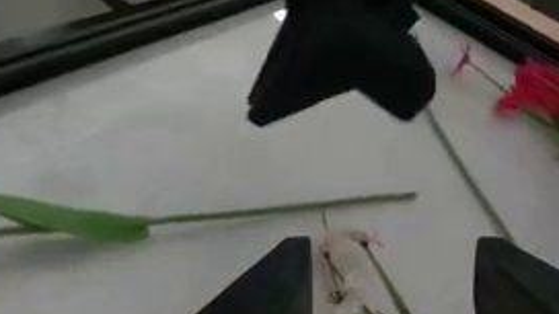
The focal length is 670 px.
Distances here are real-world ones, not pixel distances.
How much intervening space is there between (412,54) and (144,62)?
280 millimetres

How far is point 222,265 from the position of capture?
0.383 metres

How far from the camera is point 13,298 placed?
33.4cm

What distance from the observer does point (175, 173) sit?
0.430 m

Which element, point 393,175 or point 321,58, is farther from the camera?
point 393,175

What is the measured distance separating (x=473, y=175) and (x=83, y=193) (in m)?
0.289

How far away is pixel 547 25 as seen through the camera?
2.622 ft

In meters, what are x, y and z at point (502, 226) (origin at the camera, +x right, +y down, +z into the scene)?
(0.163, 0.051, 0.472)

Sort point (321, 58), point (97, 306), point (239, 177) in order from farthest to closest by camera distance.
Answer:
point (239, 177) > point (97, 306) > point (321, 58)

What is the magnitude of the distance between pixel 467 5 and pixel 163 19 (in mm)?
374

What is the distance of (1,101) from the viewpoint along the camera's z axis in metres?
0.440

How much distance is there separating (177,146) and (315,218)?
0.341 feet

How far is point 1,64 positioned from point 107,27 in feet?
0.295

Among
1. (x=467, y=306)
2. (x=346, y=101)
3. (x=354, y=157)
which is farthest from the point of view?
(x=346, y=101)

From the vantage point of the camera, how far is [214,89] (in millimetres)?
513

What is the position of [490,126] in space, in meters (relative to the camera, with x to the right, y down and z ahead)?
(0.187, -0.027, 0.577)

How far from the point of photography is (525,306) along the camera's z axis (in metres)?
0.081

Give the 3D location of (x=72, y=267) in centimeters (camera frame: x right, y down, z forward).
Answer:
(-10.7, 5.8, 35.7)

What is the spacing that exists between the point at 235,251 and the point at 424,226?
13.8 centimetres

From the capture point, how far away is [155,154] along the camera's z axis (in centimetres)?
43.9

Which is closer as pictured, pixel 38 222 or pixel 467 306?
pixel 38 222

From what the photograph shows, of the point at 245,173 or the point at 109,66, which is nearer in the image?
the point at 245,173

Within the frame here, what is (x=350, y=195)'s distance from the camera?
0.457 meters
